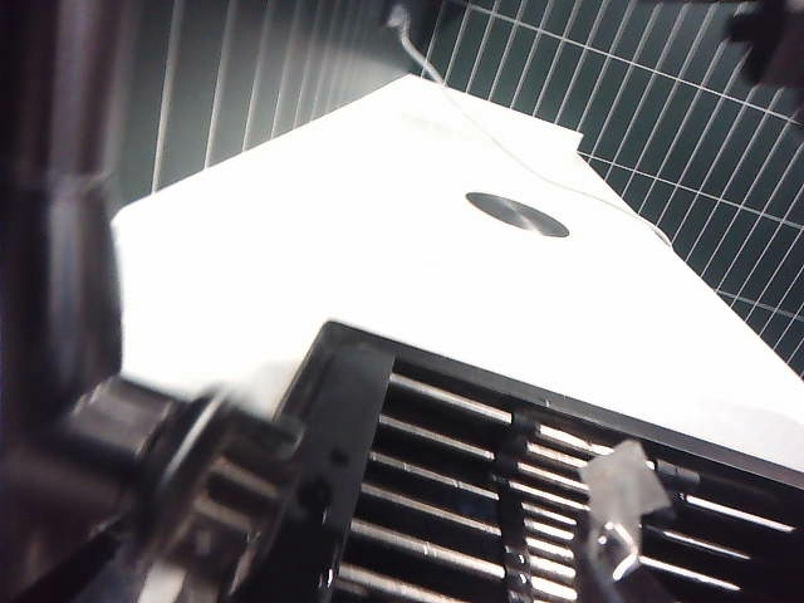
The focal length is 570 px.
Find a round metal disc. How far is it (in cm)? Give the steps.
Pixel: (515, 214)
Edge pixels: (466, 197), (568, 231)
Size in the image = √((568 − 466)² + (231 − 197)²) = 108 px
True size ≈ 16.1 cm
Depth = focal length × true size ÷ size in the image = 570 × 16.1 ÷ 108 = 85.0 cm
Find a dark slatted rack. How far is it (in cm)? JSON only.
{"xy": [528, 504], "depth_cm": 39.0}
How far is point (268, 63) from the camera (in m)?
0.48
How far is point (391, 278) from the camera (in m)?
0.51
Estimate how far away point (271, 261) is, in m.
0.46
